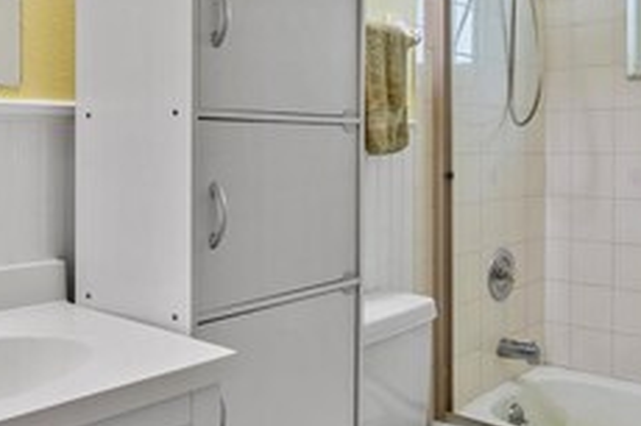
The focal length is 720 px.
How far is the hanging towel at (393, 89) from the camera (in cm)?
192.0
